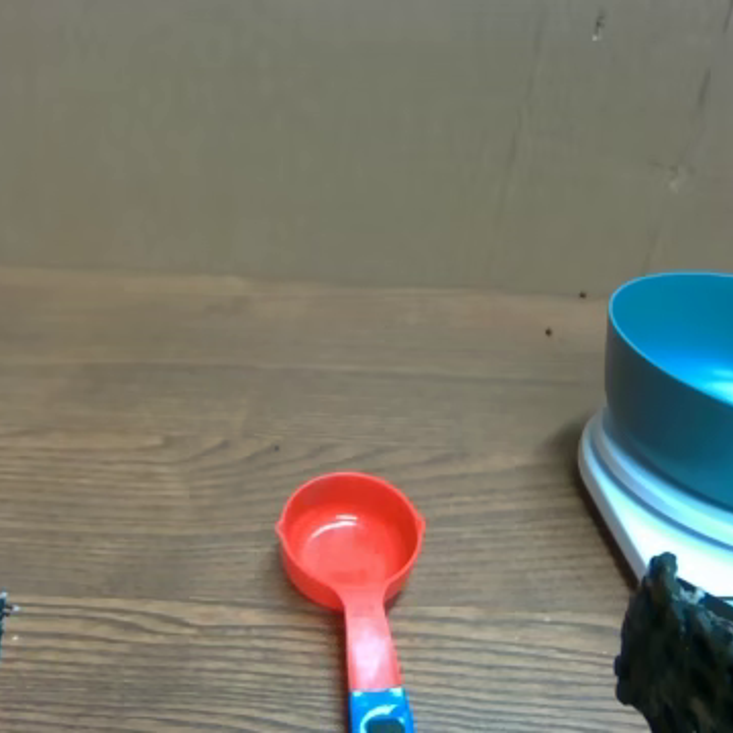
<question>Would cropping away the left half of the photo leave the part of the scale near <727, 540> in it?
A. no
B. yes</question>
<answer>B.</answer>
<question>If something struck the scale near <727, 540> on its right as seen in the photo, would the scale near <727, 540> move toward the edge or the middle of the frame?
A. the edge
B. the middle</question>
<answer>B.</answer>
